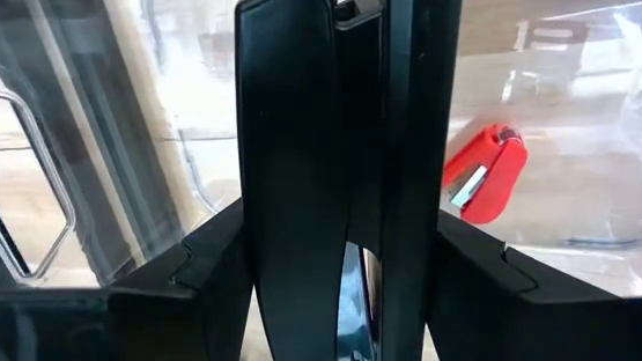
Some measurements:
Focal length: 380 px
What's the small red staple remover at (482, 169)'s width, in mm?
The small red staple remover at (482, 169) is approximately 35 mm in width.
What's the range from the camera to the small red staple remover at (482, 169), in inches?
The range from the camera to the small red staple remover at (482, 169) is 5.8 in.
